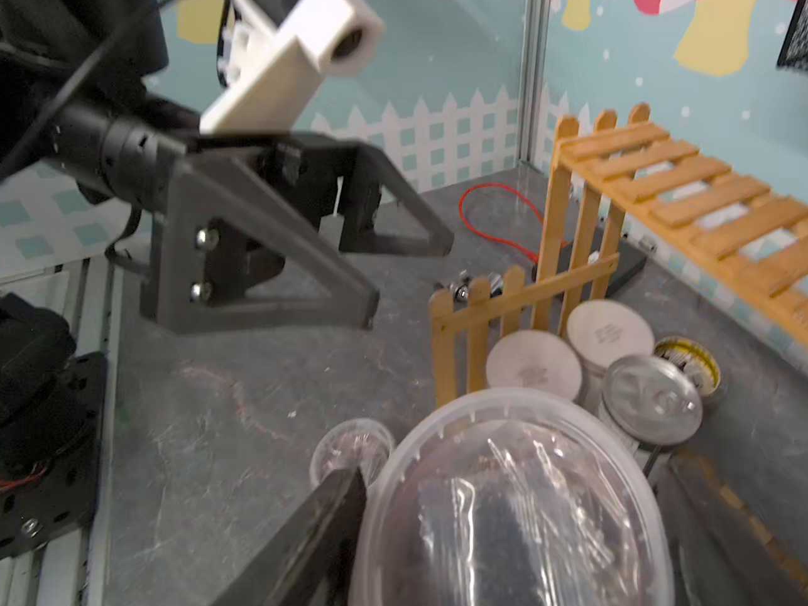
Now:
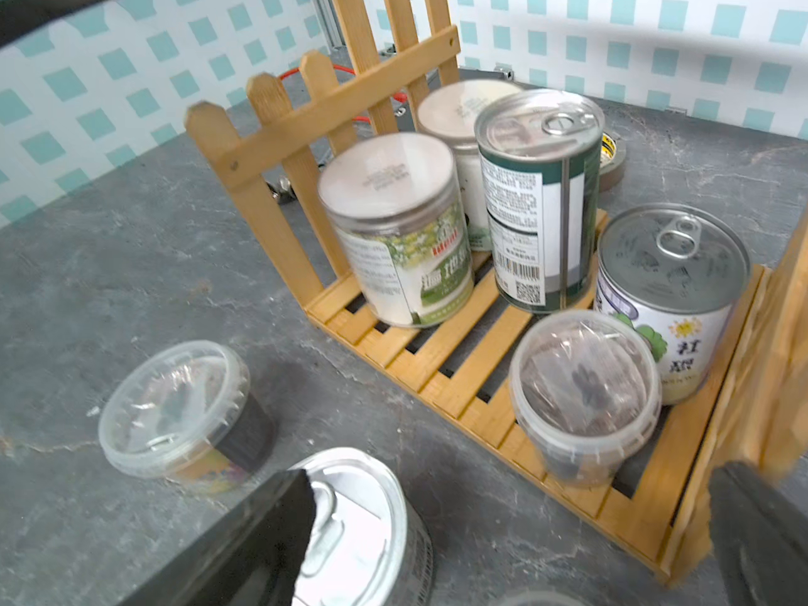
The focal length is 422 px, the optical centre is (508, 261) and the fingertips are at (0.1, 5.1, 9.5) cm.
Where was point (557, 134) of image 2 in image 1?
[661, 412]
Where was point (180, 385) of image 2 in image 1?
[358, 447]
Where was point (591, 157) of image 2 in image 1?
[679, 447]
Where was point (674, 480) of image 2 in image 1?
out of view
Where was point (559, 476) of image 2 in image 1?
out of view
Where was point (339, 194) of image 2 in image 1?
[498, 373]
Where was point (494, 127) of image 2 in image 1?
[618, 379]
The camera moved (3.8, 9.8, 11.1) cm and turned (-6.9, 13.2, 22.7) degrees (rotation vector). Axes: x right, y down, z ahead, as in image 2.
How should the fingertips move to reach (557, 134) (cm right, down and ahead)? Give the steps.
Same point in image 1: (661, 412)
Lens distortion: small, but non-square pixels can throw off triangulation
Depth ≈ 24.4 cm
Right of the camera ≈ 2.8 cm
Down from the camera ≈ -6.8 cm
From the fingertips = (right, down, depth) - fingertips = (2.8, -6.8, 24.4) - (0.1, 5.1, 9.5) = (2.7, -11.9, 14.9) cm
If I closed now, would that point be between the fingertips? no
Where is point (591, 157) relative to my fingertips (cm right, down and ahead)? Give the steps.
Same point in image 1: (679, 447)
Lens distortion: small, but non-square pixels can throw off triangulation
Depth ≈ 23.7 cm
Right of the camera ≈ 4.6 cm
Down from the camera ≈ -5.4 cm
From the fingertips = (right, down, depth) - fingertips = (4.6, -5.4, 23.7) - (0.1, 5.1, 9.5) = (4.5, -10.5, 14.2) cm
If I closed now, would that point be between the fingertips? no
